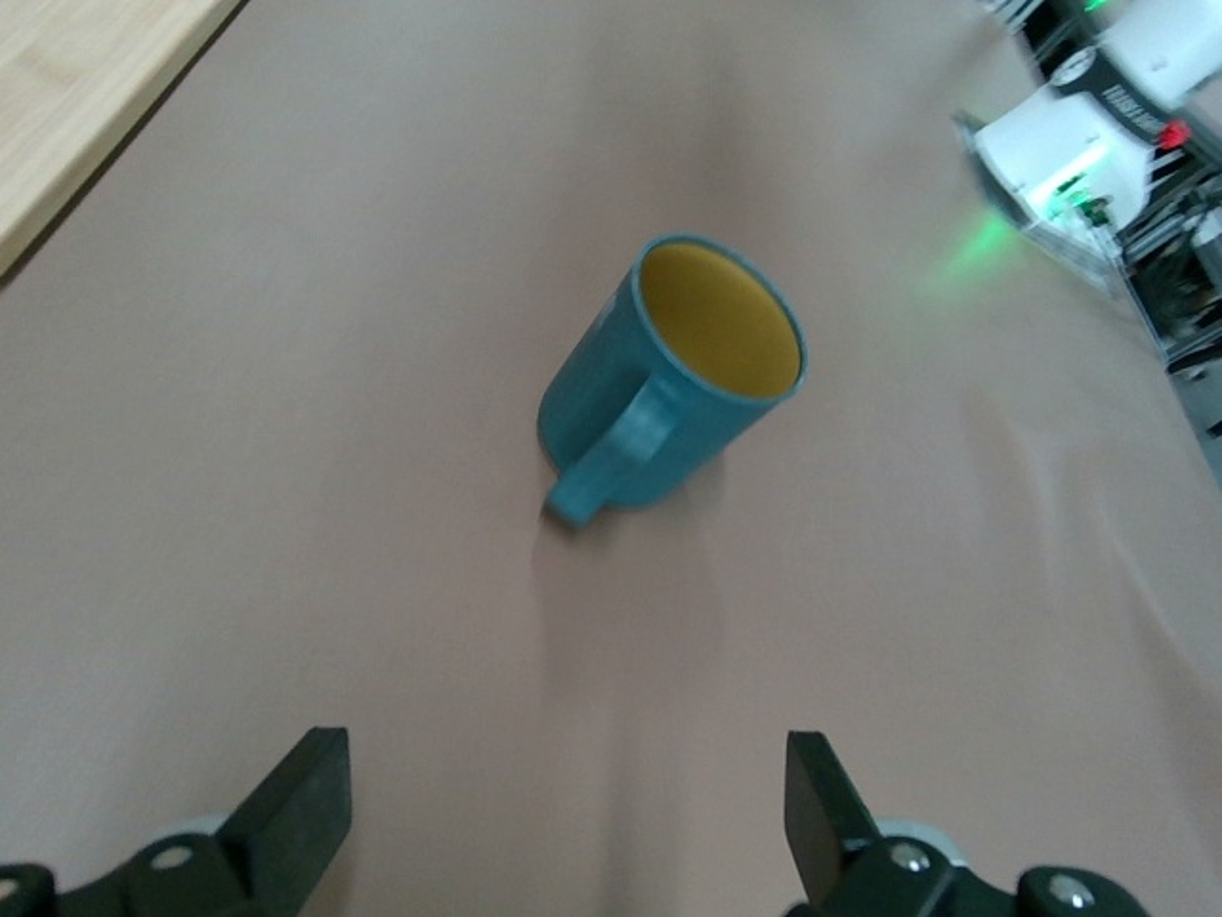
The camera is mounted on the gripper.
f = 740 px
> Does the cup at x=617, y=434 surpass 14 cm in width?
no
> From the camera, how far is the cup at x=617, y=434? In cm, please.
26.0 cm
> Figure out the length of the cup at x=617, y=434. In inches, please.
4.5 in
